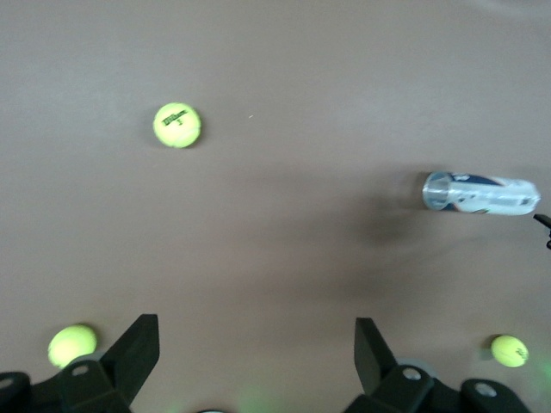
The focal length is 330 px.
How far into the scene is the can at (480,195), counting from the camera (m)?
Answer: 0.616 m
Of the spot at (283,152) and the spot at (120,381), which sits deeper in the scene?
Answer: The spot at (283,152)
What distance separates the spot at (370,140) from the camera (m)?
Answer: 0.628 m
What's nearer the camera in this picture, the spot at (266,56) or the spot at (492,336)?
Answer: The spot at (266,56)
